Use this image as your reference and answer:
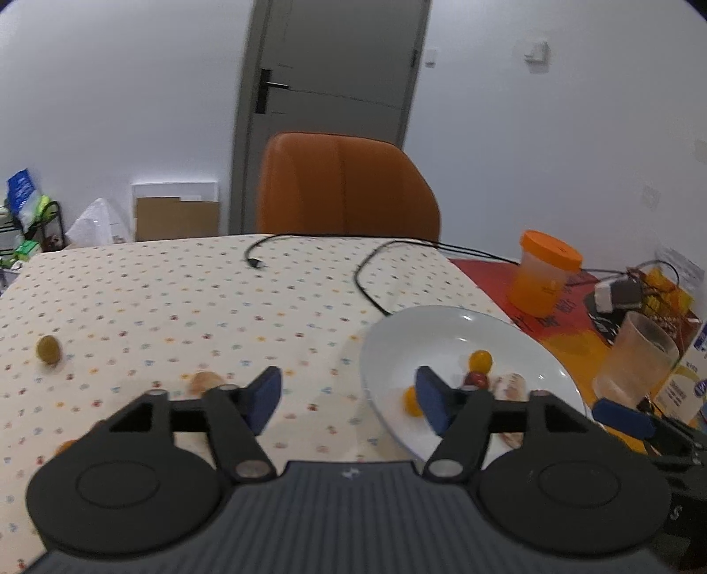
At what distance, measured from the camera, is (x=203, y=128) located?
131.9 centimetres

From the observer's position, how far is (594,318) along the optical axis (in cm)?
47.6

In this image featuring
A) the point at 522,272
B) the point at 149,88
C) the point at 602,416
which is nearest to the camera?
the point at 602,416

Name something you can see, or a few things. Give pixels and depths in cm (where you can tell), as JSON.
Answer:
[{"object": "black cable", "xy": [357, 278]}, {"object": "dotted tablecloth", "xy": [177, 300], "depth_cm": 32.5}, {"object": "olive-green fruit", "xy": [47, 350]}]

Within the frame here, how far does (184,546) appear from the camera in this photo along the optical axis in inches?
1.41

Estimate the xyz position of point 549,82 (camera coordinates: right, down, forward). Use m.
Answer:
(0.633, -0.680, 0.739)

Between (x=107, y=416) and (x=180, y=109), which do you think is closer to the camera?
(x=107, y=416)

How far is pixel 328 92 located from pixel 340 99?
73 millimetres

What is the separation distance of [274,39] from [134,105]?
73.6cm

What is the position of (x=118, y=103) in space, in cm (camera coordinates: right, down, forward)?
(-111.9, -92.2, 108.0)

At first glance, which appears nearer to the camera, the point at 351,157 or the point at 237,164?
the point at 351,157

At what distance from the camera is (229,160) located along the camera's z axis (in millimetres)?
1452

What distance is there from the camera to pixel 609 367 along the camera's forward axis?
28.7 centimetres

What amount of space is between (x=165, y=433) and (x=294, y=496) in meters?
0.04

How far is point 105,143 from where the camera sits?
115.5cm

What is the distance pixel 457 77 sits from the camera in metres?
1.17

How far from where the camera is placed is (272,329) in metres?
0.32

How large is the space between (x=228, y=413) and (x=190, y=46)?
170.6 cm
